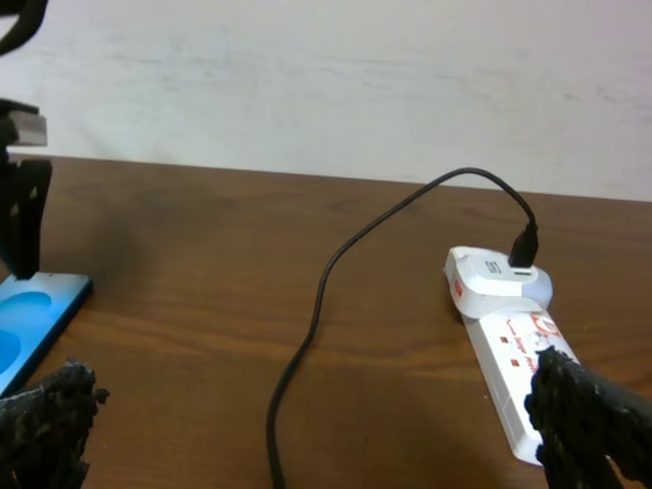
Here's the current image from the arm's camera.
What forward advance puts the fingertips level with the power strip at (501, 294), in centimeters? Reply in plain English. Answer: The axial distance from the jaws to the power strip at (501, 294) is 20.6cm.
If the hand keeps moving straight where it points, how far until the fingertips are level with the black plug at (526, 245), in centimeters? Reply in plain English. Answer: Only counting the approach direction, the black plug at (526, 245) is forward of the fingertip plane by 22.6cm.
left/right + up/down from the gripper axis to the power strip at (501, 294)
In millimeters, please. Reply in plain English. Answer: In gripper coordinates, pointing the fingers straight at the power strip at (501, 294) calls for a shift of 146mm right and 96mm down.
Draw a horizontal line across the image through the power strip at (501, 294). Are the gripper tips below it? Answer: Yes.
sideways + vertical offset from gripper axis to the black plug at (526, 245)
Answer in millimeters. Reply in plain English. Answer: The alignment correction needed for the black plug at (526, 245) in gripper coordinates is 167mm right and 66mm down.
